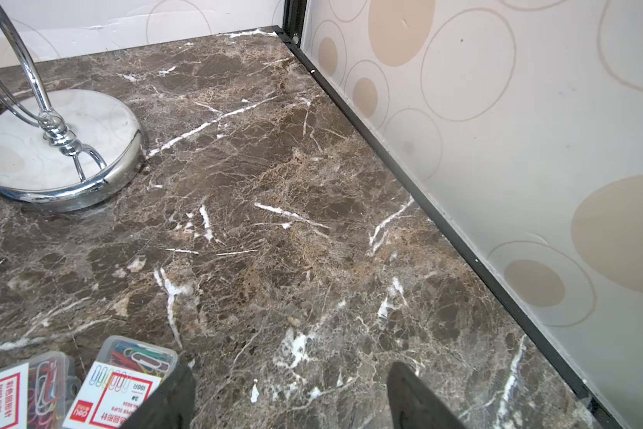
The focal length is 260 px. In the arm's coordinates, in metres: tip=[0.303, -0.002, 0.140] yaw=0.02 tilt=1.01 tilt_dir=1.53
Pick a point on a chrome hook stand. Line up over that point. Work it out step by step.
Chrome hook stand: at (21, 171)
Spot straight below the gripper: (276, 388)
Offset right in the picture: about -0.245 m
Offset up in the picture: about 0.159 m
Picture right, in the arm's axes = (cos(yaw), sin(yaw)) = (cos(0.02), sin(0.02)) = (1.000, 0.020)
Picture up, in the arm's axes = (-sin(yaw), cos(yaw)) = (-0.020, 1.000)
Move = offset right * picture right + offset up * picture up = -0.245 * (1.000, 0.020) + 0.159 * (-0.020, 1.000) = (-0.248, 0.154) m
Goal = tip + move = (0.303, -0.002) + (-0.248, 0.154) = (0.055, 0.152) m
Distance to move = sqrt((-0.248)^2 + 0.154^2) = 0.292 m
Already lined up (within 0.02 m)? 0.292 >= 0.02, so no
